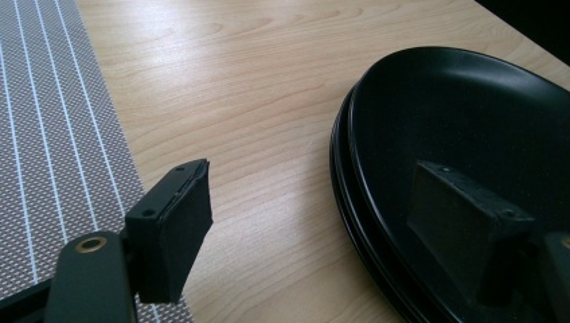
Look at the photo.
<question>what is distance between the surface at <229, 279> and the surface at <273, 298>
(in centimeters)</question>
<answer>roughly 2.3 cm</answer>
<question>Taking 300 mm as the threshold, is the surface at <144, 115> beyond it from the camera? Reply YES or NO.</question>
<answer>NO</answer>
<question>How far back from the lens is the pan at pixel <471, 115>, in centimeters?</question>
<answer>roughly 21.0 cm</answer>
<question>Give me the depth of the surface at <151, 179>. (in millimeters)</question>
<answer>roughly 160 mm</answer>
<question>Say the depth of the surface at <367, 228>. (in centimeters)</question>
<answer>roughly 12.7 cm</answer>
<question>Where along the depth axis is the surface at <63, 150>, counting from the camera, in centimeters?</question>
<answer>roughly 15.8 cm</answer>
